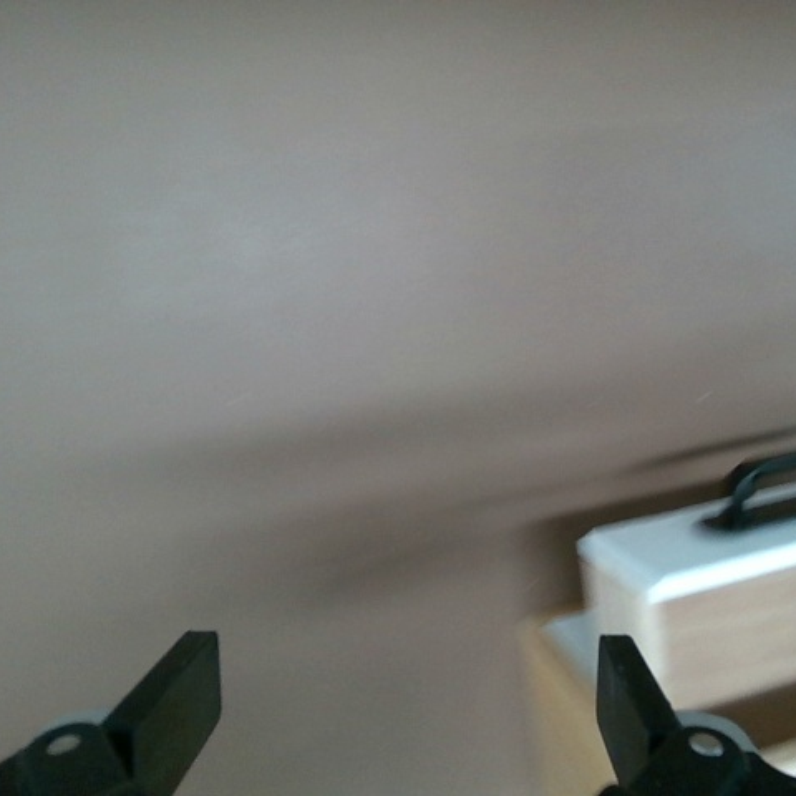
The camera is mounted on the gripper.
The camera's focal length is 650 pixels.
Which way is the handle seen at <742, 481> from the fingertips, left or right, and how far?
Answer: 17.5 centimetres to the right.
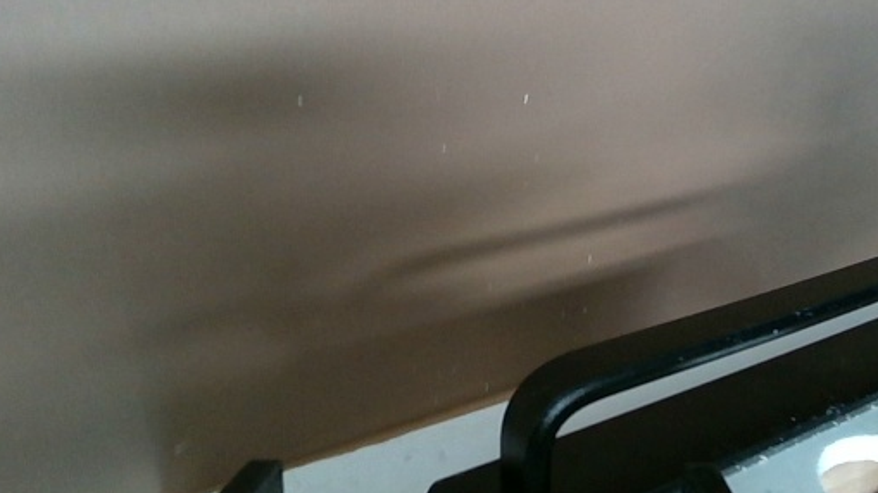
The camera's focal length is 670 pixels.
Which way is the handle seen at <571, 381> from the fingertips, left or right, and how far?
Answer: 2.2 centimetres to the right.
